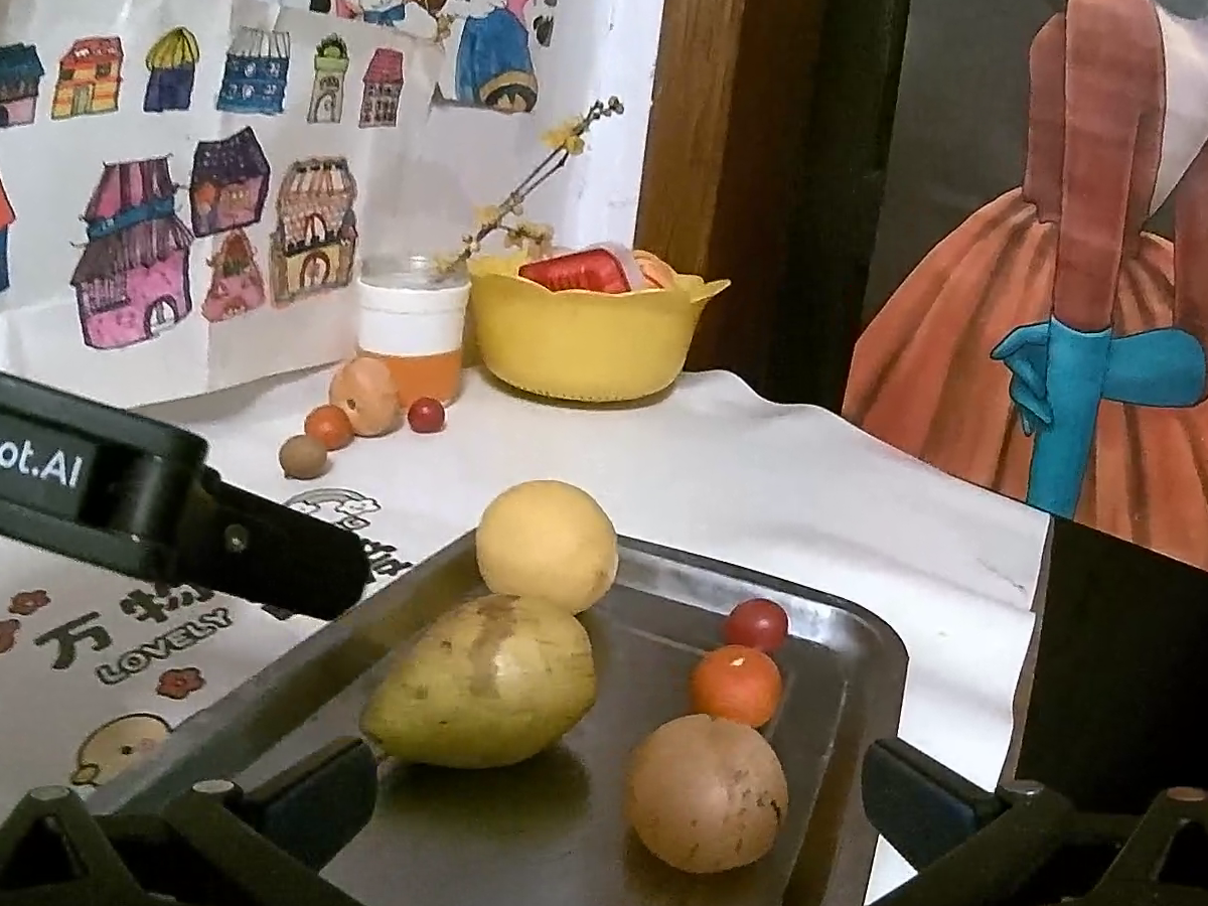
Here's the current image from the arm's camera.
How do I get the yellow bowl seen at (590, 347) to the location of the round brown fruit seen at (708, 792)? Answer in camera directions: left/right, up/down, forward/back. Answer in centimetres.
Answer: right by 4.4 centimeters; down by 21.7 centimeters; back by 33.5 centimeters
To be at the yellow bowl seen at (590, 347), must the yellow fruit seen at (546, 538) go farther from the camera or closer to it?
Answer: farther
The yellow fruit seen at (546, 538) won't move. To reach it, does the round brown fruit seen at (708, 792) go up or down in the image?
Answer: up
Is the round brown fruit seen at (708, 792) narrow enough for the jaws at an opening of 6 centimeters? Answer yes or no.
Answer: yes
